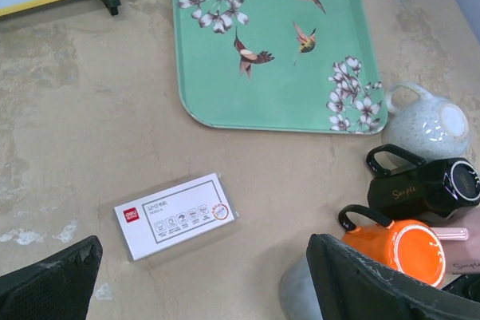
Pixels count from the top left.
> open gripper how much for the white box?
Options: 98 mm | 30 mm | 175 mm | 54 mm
54 mm
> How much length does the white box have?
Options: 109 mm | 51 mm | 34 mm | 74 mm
109 mm
